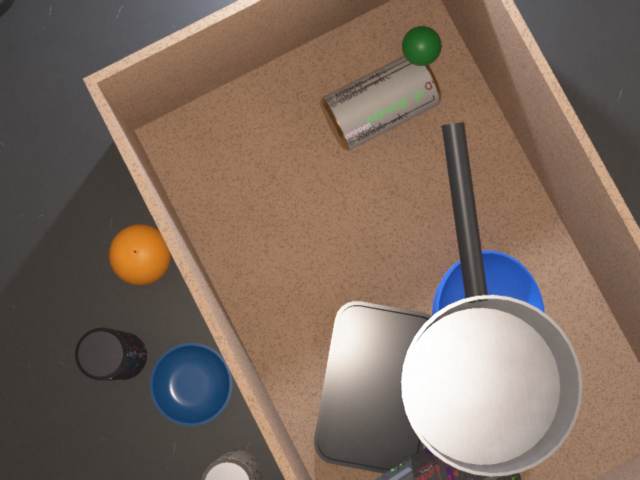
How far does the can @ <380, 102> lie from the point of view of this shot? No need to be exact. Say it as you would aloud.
One hundred twenty-seven centimetres
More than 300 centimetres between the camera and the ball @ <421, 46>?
No
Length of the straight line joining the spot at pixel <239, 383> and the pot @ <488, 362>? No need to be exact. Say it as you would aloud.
Twenty-seven centimetres
